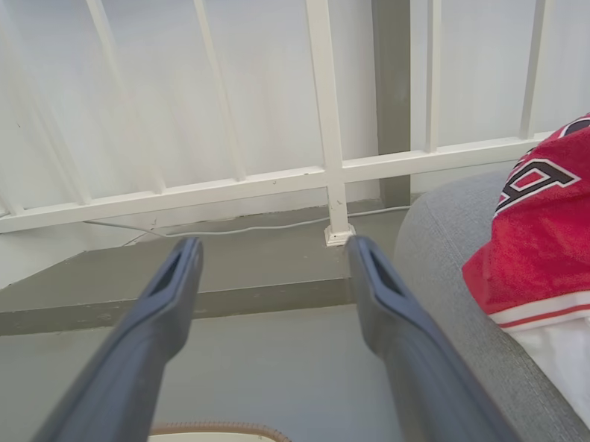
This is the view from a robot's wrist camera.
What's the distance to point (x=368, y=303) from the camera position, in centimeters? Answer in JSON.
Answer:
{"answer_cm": 9.2}
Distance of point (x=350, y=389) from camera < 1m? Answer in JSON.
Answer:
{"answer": true}
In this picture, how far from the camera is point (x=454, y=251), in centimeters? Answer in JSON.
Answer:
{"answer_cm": 41.2}
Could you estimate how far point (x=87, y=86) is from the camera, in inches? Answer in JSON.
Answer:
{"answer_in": 38.1}
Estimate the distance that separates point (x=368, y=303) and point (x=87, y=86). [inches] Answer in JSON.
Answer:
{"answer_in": 44.7}
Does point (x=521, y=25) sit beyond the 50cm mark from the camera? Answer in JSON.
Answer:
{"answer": true}
